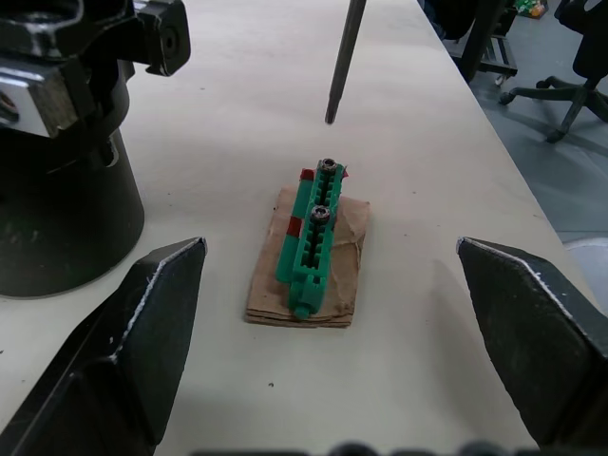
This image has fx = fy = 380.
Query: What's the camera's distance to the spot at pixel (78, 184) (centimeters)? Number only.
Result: 8.2
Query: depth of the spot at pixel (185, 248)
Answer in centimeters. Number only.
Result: 8.6
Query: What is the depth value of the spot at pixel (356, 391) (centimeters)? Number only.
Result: 8.4
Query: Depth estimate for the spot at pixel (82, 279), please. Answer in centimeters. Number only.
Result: 9.7
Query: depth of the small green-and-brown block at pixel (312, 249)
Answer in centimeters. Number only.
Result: 9.8
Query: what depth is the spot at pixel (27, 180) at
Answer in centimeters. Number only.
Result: 7.3
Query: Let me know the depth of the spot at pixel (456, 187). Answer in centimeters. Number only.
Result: 13.7
